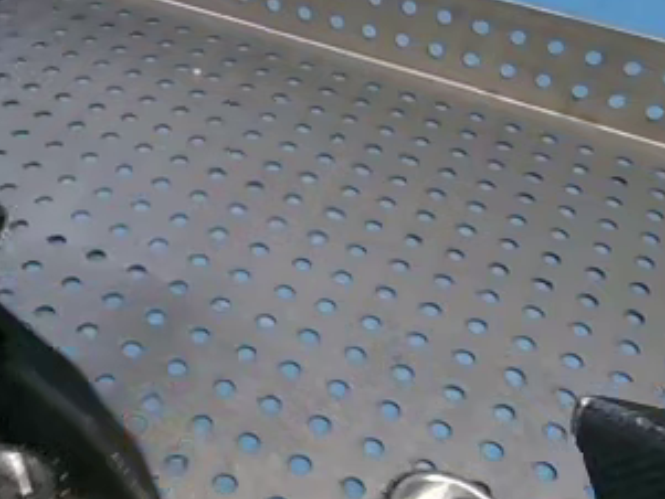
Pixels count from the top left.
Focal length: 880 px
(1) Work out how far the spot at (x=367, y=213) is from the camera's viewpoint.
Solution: Around 305 mm
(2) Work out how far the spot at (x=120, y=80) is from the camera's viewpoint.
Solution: Around 343 mm
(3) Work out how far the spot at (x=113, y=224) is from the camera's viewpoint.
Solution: Around 282 mm
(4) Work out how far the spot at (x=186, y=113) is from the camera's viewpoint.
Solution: Around 334 mm
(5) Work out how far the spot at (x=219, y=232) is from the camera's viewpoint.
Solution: Around 288 mm
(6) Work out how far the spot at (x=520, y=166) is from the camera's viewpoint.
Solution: Around 335 mm
